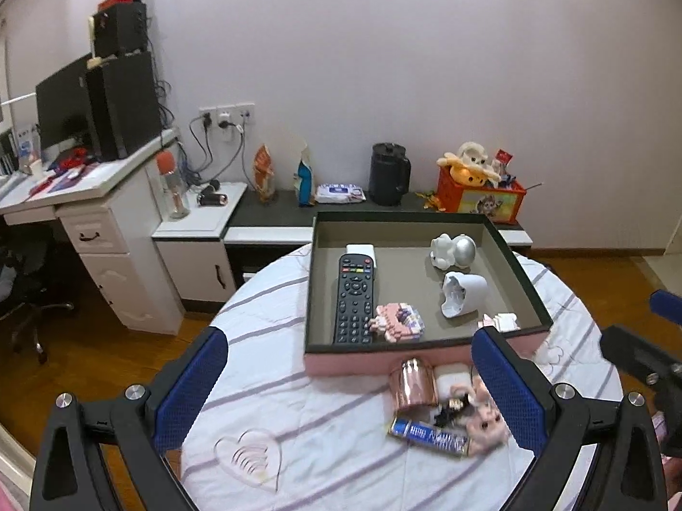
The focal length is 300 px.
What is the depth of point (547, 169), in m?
1.21
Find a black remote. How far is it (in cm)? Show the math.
Pixel: (355, 310)
Edges: (337, 297), (373, 300)
Size in pixels = √((373 - 337)² + (300 - 297)²) = 36 px
Actual size ≈ 4.3 cm
Distance from the camera = focal length × actual size / size in pixels = 300 × 4.3 / 36 = 35.8 cm
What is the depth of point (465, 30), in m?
0.86
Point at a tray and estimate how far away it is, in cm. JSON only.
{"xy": [401, 238], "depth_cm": 46.6}
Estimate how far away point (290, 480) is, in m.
0.20
